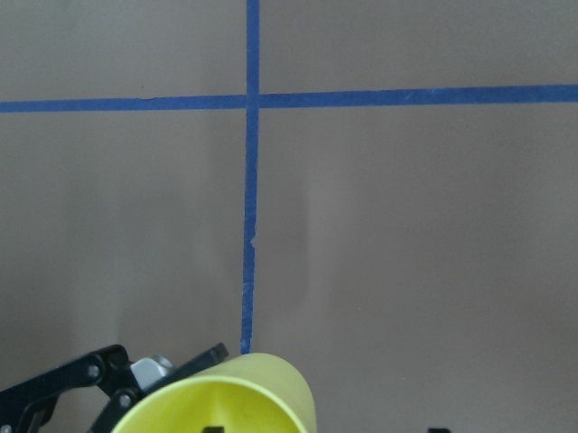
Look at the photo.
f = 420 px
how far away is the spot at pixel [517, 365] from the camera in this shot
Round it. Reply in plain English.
Looking through the camera, the spot at pixel [517, 365] is about 26 centimeters away.
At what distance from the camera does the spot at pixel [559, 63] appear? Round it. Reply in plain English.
The spot at pixel [559, 63] is at a depth of 24 centimeters.
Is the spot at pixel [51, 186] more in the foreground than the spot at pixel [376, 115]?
no
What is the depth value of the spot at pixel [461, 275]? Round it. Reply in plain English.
The camera's distance to the spot at pixel [461, 275] comes out to 27 centimeters.
